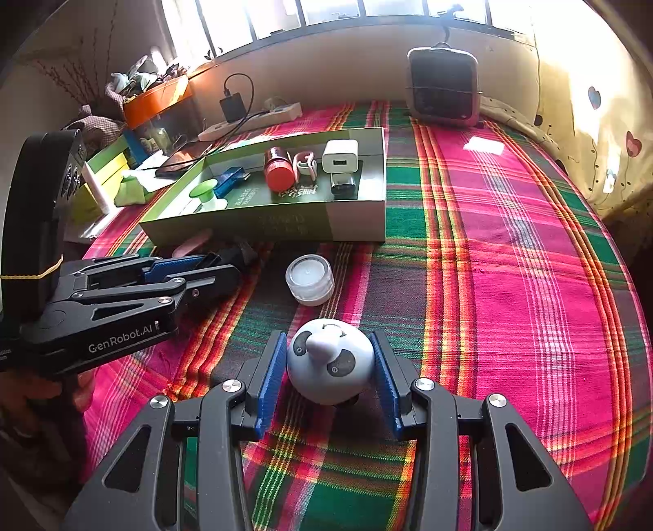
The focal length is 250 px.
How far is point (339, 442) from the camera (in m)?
0.10
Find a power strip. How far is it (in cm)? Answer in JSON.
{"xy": [286, 113], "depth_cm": 43.7}
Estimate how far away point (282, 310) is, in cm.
15.5
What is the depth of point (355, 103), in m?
0.48
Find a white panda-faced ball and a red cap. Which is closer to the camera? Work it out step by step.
White panda-faced ball: at (329, 364), depth ~ 10.2 cm
Red cap: at (280, 176), depth ~ 22.8 cm
Depths: 10.2 < 22.8
Answer: white panda-faced ball
